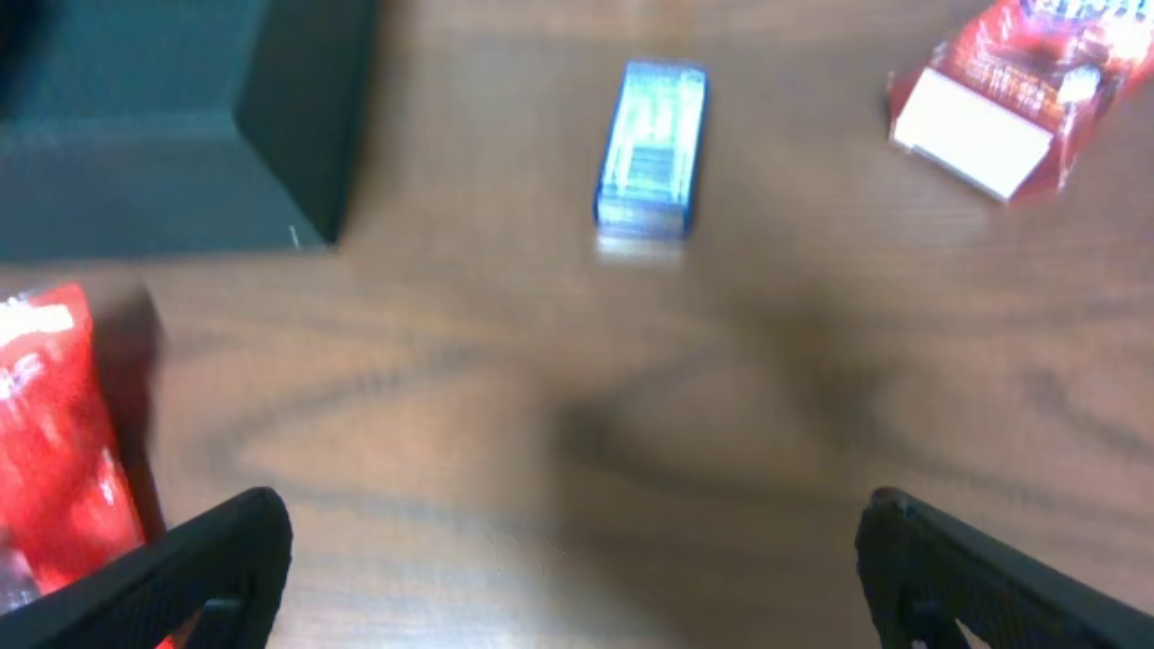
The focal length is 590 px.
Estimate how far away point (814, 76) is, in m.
0.29
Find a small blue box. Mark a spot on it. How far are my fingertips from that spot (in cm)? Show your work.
Where the fingertips would meet: at (570, 536), depth ≈ 9.5 cm
Small blue box: at (642, 204), depth ≈ 23.5 cm
Ahead = object depth - fingertip depth = 23.5 - 9.5 = 14.0 cm
Right of the fingertips ≈ 2.9 cm
Down from the fingertips ≈ -8.2 cm
Total distance = sqrt(ahead^2 + right^2 + down^2) = sqrt(14.0^2 + 2.9^2 + (-8.2)^2) = 16.5 cm
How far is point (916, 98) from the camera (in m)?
0.25
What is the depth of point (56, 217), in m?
0.22
